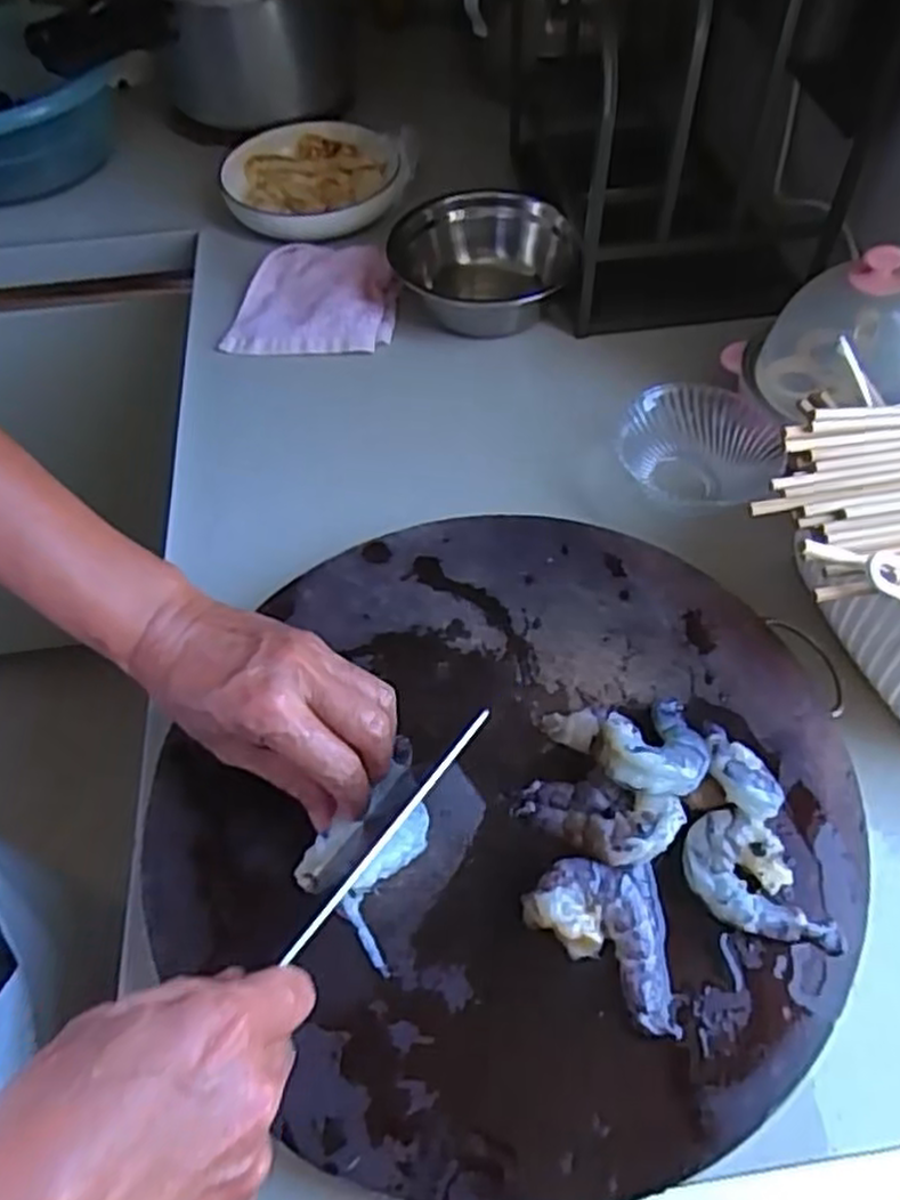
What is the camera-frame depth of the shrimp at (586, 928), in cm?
39.2
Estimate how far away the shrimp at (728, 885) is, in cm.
40.6
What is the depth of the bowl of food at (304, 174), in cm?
84.9
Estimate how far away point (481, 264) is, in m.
0.709
